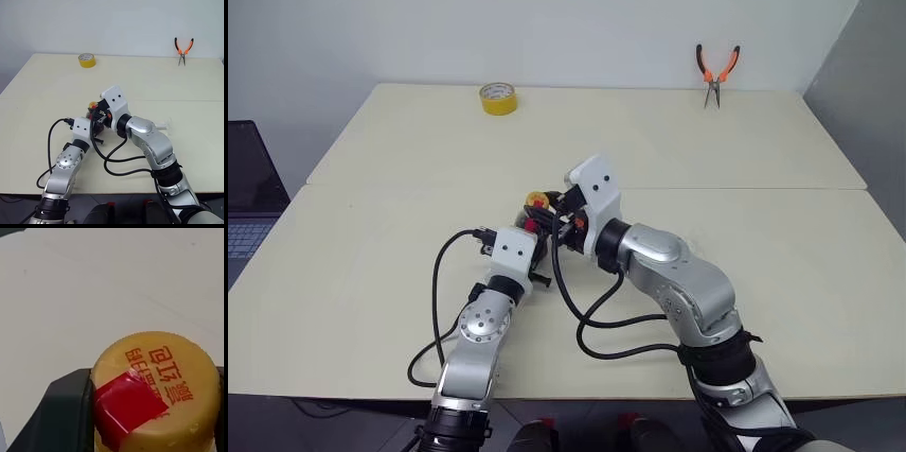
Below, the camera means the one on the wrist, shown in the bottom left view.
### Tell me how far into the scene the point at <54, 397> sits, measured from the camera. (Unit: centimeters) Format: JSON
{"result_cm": 7.6}

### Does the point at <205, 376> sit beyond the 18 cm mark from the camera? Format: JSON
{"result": false}

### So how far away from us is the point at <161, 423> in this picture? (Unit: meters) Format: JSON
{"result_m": 0.086}

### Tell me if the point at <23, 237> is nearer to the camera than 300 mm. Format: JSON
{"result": false}

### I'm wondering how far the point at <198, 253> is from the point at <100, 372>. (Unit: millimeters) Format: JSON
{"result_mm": 419}

